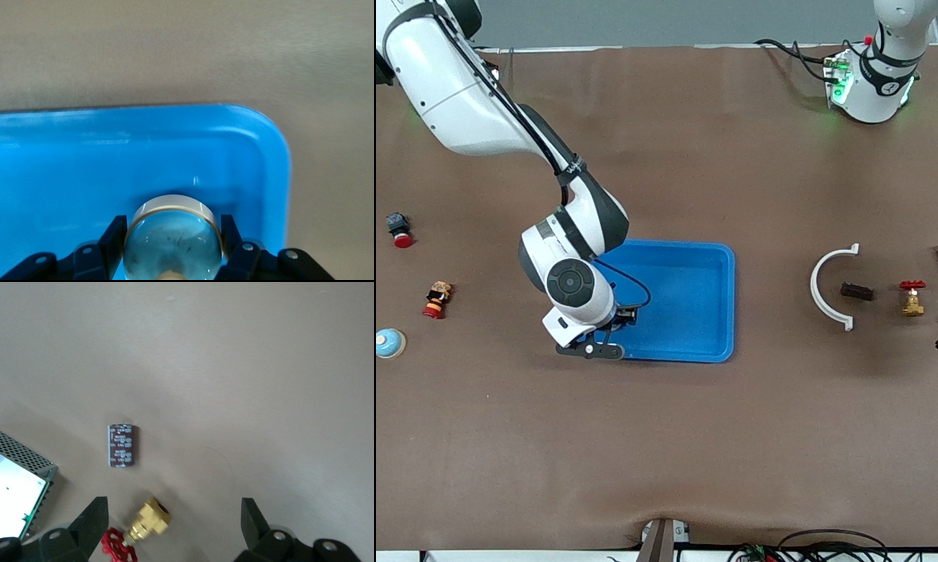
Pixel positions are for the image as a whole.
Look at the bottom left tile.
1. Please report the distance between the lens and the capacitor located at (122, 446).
24.9 cm
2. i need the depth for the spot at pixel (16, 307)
27.3 cm
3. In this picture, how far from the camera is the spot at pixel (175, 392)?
26.4 cm
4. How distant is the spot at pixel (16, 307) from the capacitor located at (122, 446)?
21.5 cm
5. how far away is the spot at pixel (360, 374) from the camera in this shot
24.5 cm
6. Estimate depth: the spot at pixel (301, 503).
26.1 cm
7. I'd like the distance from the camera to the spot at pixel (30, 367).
27.7 cm
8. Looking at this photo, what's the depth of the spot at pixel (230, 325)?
25.3 cm
